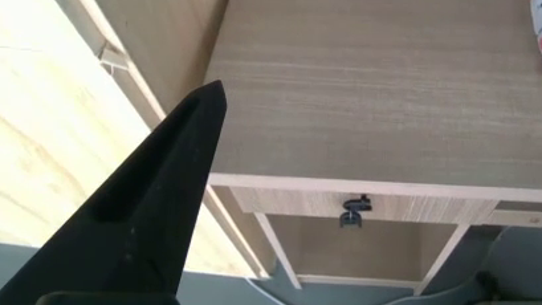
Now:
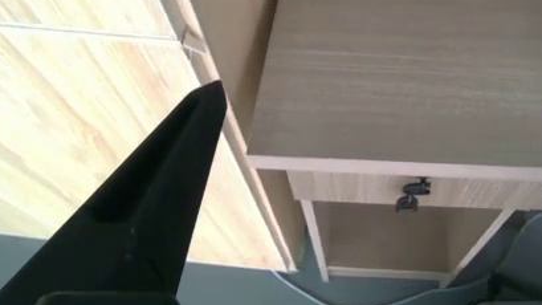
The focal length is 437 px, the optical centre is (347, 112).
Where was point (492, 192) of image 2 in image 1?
[440, 209]
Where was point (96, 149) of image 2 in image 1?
[40, 159]
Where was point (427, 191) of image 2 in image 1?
[368, 207]
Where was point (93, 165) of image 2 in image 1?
[41, 174]
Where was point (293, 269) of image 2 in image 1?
[265, 276]
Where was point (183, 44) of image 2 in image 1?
[102, 60]
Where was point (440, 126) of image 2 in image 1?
[380, 142]
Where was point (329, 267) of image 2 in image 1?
[298, 275]
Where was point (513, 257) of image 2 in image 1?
[489, 265]
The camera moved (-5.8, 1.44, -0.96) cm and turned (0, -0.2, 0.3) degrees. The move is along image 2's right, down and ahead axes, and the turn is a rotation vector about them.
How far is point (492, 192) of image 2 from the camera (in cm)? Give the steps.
Same point in image 1: (440, 209)
Lens distortion: small
Corrected for the turn = (440, 209) rotated by (0, 0.2, -0.3) degrees = (442, 209)
Parallax in x = 442 − 492 = -50 px
Pixels from centre = 442 − 347 = 95 px
Depth = (focal length × move right − pixels from centre × move ahead) / parallax = (437 × (-5.8) − 95 × (-0.96)) / (-50) = (-2534.6 − (-91.2)) / (-50) = -2443.4 / (-50) = 48.9 cm
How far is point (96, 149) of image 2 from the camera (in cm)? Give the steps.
Same point in image 1: (40, 159)
Lens distortion: small
Corrected for the turn = (40, 159) rotated by (0, 0.2, -0.3) degrees = (43, 160)
Parallax in x = 43 − 96 = -53 px
Pixels from centre = 43 − 347 = -304 px
Depth = (focal length × move right − pixels from centre × move ahead) / parallax = (437 × (-5.8) − (-304) × (-0.96)) / (-53) = (-2534.6 − 291.84) / (-53) = -2826.44 / (-53) = 53.3 cm
